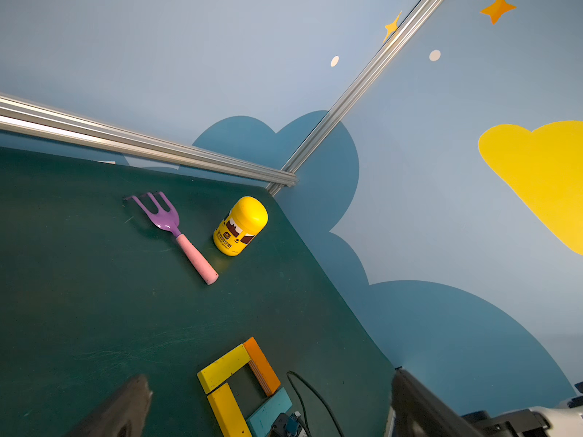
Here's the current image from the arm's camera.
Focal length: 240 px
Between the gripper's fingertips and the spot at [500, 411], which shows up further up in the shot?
the gripper's fingertips

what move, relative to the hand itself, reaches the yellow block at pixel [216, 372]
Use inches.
left: 3, down: 9, forward: 6

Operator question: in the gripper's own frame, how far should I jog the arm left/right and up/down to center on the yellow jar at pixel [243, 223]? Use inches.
left: 2, down: 4

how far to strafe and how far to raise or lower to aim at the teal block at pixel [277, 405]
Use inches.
right: 0, down: 12

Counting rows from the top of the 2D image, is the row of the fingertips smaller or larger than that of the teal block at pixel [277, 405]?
smaller

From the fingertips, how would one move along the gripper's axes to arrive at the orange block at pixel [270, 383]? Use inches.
right: 0, down: 11, forward: 7

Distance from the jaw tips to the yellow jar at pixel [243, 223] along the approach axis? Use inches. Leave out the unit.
14

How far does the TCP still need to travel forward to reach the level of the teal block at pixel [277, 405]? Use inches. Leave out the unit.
6

